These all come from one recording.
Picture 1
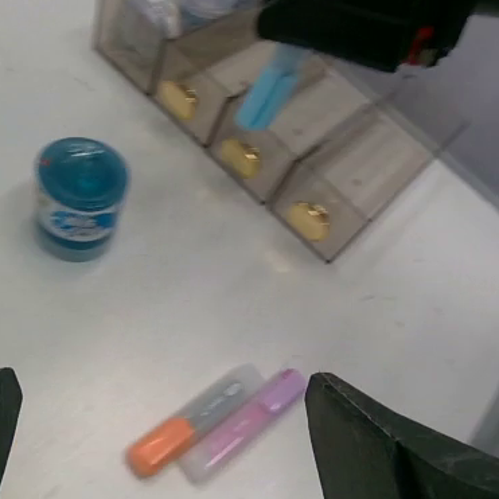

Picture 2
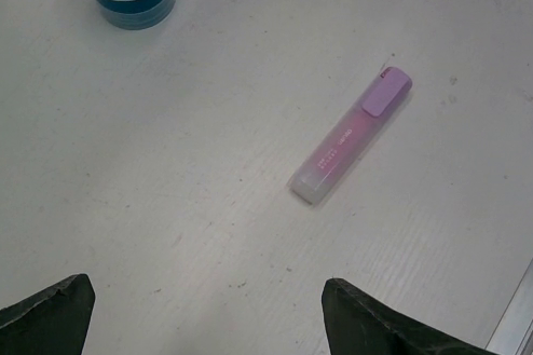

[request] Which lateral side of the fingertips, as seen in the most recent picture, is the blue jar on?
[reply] Left.
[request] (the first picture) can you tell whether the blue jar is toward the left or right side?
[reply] Left.
